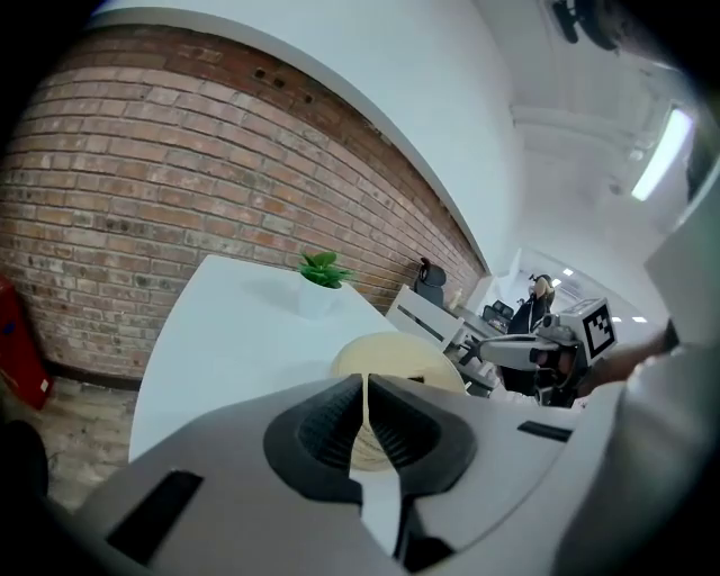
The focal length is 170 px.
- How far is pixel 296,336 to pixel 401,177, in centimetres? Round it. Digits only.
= 88
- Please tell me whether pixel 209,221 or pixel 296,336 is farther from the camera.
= pixel 209,221
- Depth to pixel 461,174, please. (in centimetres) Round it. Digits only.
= 83
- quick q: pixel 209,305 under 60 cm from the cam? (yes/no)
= yes
